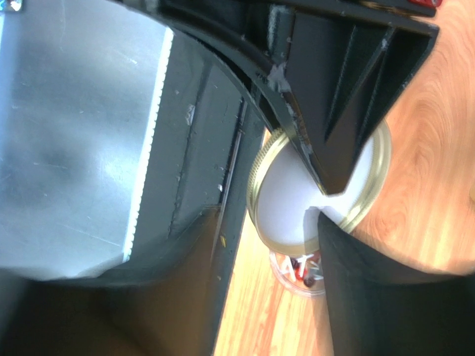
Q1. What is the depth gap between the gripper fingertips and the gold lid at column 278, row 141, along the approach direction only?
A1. 15 millimetres

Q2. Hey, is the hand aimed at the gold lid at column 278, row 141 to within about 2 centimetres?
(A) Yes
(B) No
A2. (B) No

